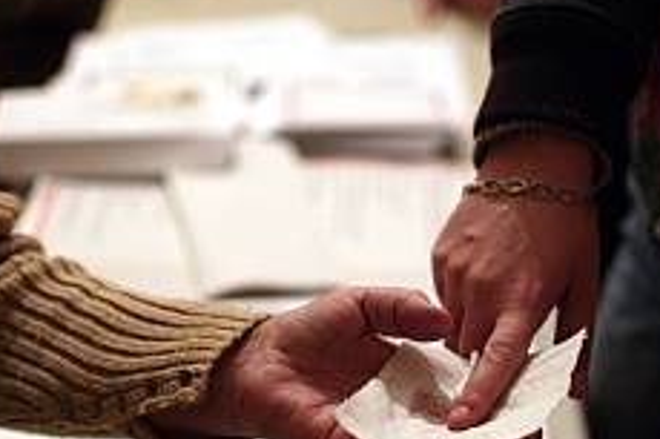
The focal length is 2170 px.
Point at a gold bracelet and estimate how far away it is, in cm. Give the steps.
Position in the image: (526, 190)
Edge pixels: (466, 187), (592, 196)
Size in the image = √((592 − 466)² + (196 − 187)²) = 126 px
Physical size ≈ 6.7 cm
Depth = focal length × physical size / size in the image = 2170 × 6.7 / 126 = 115.4 cm
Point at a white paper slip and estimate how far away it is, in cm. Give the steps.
Position in the image: (434, 391)
Edge pixels: (340, 423), (569, 383)
Size in the image = √((569 − 340)² + (423 − 383)²) = 232 px
Physical size ≈ 12.0 cm
Depth = focal length × physical size / size in the image = 2170 × 12.0 / 232 = 112.2 cm
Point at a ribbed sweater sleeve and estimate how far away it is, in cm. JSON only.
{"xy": [7, 282], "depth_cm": 117.9}
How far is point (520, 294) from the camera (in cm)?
113.6
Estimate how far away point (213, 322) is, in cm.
117.2
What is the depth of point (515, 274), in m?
1.14
